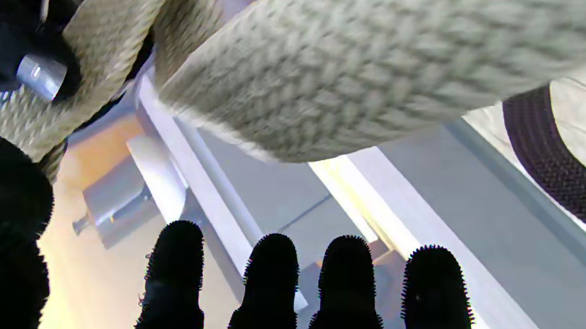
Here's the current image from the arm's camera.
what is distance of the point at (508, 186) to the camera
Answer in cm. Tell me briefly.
The point at (508, 186) appears at a camera distance of 41.4 centimetres.
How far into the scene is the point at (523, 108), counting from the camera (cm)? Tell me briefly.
The camera is separated from the point at (523, 108) by 27.8 centimetres.
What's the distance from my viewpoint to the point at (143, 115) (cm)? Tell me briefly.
The point at (143, 115) appears at a camera distance of 53.9 centimetres.
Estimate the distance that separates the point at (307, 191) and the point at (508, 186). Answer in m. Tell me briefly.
A string stretched from the point at (307, 191) to the point at (508, 186) would measure 0.195 metres.
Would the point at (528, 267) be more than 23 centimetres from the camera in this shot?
yes
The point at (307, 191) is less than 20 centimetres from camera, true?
no
